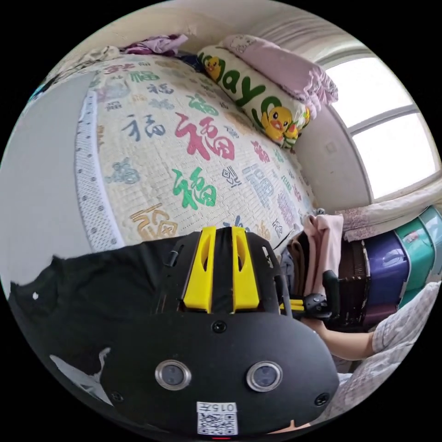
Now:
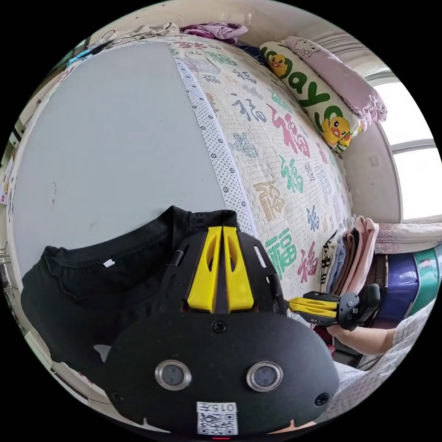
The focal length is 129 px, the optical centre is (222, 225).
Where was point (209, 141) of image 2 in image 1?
[82, 184]
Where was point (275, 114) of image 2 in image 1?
[184, 122]
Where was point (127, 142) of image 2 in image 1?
out of view
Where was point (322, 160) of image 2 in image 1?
[258, 159]
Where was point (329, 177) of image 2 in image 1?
[272, 175]
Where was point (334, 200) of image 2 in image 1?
[281, 200]
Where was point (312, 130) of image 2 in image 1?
[249, 129]
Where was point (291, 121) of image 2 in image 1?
[209, 124]
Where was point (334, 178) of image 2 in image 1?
[281, 176]
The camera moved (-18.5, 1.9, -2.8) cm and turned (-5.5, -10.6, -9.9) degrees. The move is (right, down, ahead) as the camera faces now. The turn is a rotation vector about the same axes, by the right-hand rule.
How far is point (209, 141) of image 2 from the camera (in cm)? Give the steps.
Same point in image 1: (82, 184)
Lens distortion: too large to triangulate
Depth by eye ≈ 20.3 cm
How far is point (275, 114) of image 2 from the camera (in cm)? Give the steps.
Same point in image 1: (184, 122)
Lens distortion: too large to triangulate
Depth by eye ≈ 33.0 cm
